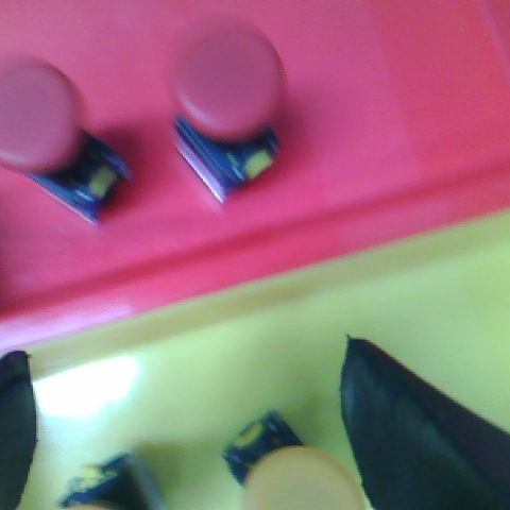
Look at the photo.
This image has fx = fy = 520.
**Question:** To move the red tray at 402,132 onto the spot where the red button at 230,77 is, which way and how far in camera left/right, up/down and forward/back? Report lengths in millimeters.
**Answer:** left 91 mm, then up 3 mm, then back 78 mm

**Question:** Relative to the yellow tray at 163,385, which way is the red tray at 402,132 in the photo: right or left?
**Answer:** right

**Question:** With the gripper camera view in mind, would the red button be narrower than 87 mm? (Y/N)
**Answer:** Y

**Question:** Determine whether the yellow tray at 163,385 is down or up from the red tray at 402,132 in the image.
**Answer:** down

